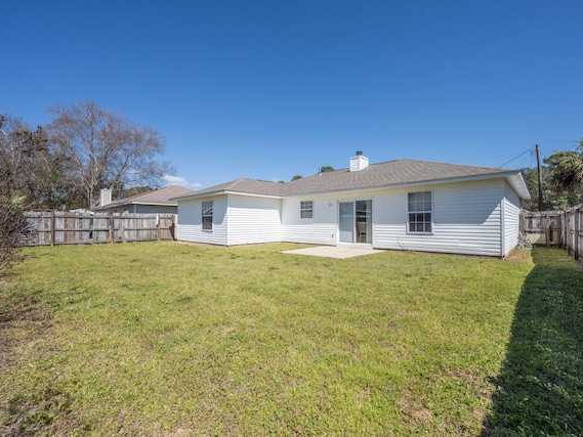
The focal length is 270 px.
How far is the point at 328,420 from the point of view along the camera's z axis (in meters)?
1.90

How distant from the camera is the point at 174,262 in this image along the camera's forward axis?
8.89 meters

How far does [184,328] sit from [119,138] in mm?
33311

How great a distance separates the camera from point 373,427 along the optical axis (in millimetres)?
1826

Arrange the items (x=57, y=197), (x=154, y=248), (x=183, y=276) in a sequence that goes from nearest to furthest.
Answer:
(x=183, y=276)
(x=154, y=248)
(x=57, y=197)

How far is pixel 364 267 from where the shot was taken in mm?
7512

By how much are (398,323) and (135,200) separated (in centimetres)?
2178

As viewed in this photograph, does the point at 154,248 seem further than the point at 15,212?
Yes

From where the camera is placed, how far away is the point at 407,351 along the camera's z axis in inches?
112

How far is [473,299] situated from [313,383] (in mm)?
3696

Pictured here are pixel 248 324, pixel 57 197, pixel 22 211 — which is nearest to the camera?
pixel 248 324

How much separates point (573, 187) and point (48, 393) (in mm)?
20872

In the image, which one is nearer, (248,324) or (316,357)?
(316,357)

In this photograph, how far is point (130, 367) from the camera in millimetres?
2654

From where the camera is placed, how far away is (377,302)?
177 inches

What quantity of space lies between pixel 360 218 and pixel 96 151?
30.3 metres

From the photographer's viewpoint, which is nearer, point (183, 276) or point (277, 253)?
point (183, 276)

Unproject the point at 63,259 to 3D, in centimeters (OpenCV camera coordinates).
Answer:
(-792, 143, 969)

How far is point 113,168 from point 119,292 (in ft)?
105

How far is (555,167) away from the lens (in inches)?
579

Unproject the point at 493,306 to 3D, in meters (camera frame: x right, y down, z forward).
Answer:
(3.17, 1.39, 4.24)

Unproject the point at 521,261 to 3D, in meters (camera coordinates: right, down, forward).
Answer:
(7.21, 1.36, 8.45)

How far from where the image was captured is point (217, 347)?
3013mm
